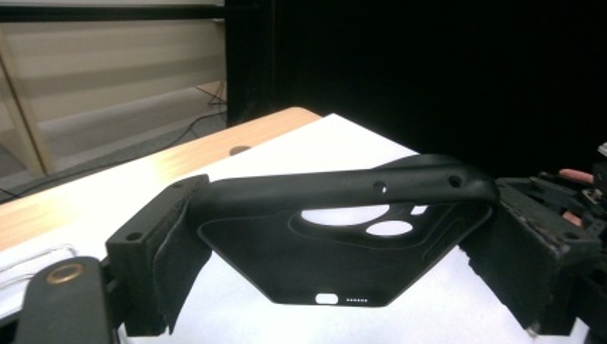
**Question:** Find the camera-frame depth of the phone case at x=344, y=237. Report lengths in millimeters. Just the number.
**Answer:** 97

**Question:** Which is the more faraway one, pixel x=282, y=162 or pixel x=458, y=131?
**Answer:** pixel x=458, y=131

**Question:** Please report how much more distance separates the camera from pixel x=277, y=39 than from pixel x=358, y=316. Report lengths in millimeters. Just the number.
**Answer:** 1188

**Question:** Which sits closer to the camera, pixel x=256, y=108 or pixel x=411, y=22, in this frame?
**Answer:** pixel x=411, y=22

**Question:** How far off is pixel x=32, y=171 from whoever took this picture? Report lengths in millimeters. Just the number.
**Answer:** 1322

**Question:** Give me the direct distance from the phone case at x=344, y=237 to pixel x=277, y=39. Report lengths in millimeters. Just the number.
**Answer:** 1553

